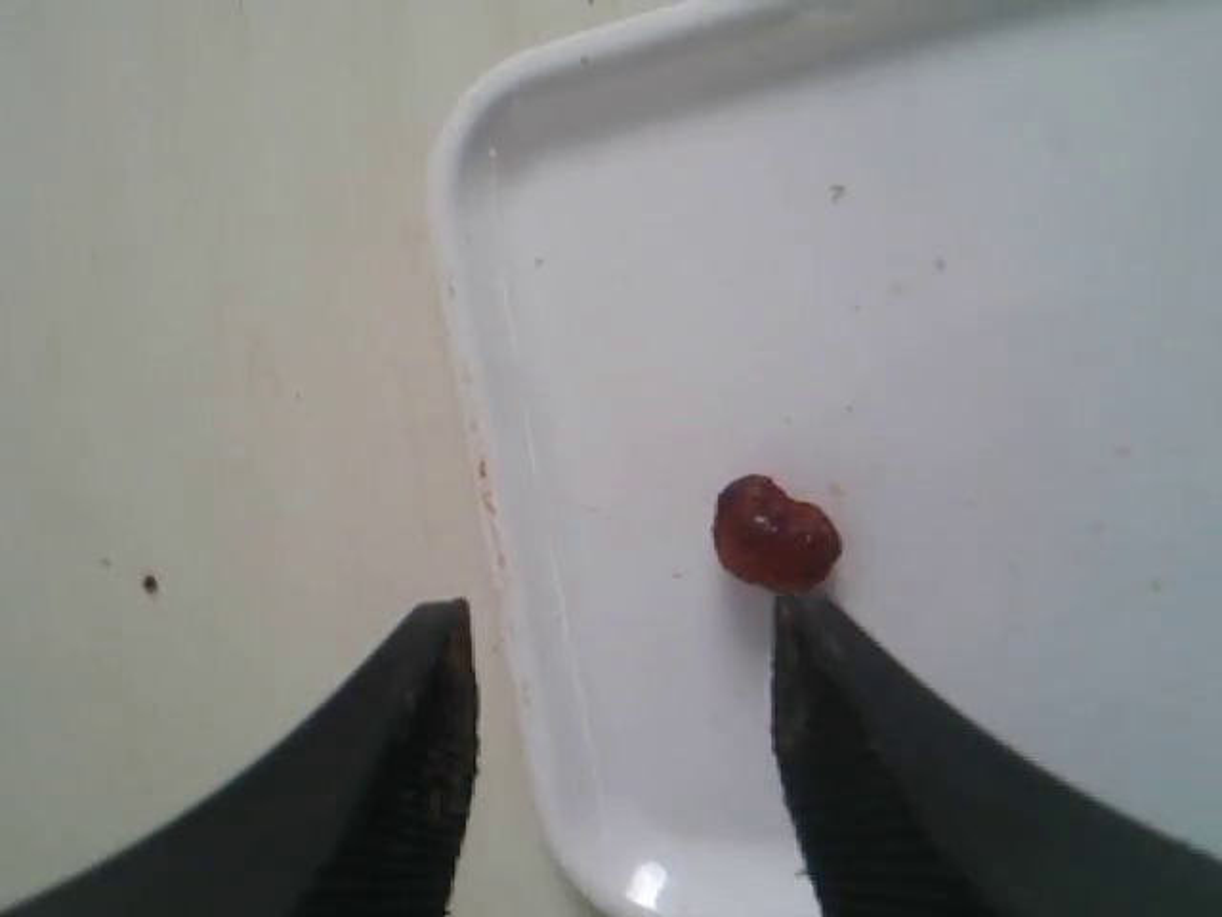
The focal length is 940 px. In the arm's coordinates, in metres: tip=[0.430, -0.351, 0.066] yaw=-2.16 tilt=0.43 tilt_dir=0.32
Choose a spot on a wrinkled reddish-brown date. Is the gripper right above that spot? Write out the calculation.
Wrinkled reddish-brown date: at (774, 539)
Where the gripper would land: (727, 552)
Error right in the picture ≈ 0.009 m
Error up in the picture ≈ 0.003 m
Picture right, in the arm's axes = (cos(yaw), sin(yaw)) = (cos(-2.16), sin(-2.16)) = (-0.556, -0.831)
Picture up, in the arm's axes = (-sin(yaw), cos(yaw)) = (0.831, -0.556)
Move = error right × picture right + error up × picture up = 0.009 × (-0.556, -0.831) + 0.003 × (0.831, -0.556) = (-0.003, -0.009) m
Goal = tip + move = (0.430, -0.351) + (-0.003, -0.009) = (0.427, -0.360) m
Length of the move = √((-0.003)² + (-0.009)²) = 0.009 m
Lined up (within 0.02 m)? 0.009 < 0.02, so yes
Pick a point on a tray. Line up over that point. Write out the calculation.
Tray: at (881, 256)
Where the gripper would land: (727, 552)
Error right in the picture ≈ 0.024 m
Error up in the picture ≈ 0.056 m
Picture right, in the arm's axes = (cos(yaw), sin(yaw)) = (cos(-2.16), sin(-2.16)) = (-0.556, -0.831)
Picture up, in the arm's axes = (-sin(yaw), cos(yaw)) = (0.831, -0.556)
Move = error right × picture right + error up × picture up = 0.024 × (-0.556, -0.831) + 0.056 × (0.831, -0.556) = (0.033, -0.051) m
Goal = tip + move = (0.430, -0.351) + (0.033, -0.051) = (0.463, -0.402) m
Length of the move = √(0.033² + (-0.051)²) = 0.061 m
Lined up before moving (within 0.02 m)? 0.061 ≥ 0.02, so no
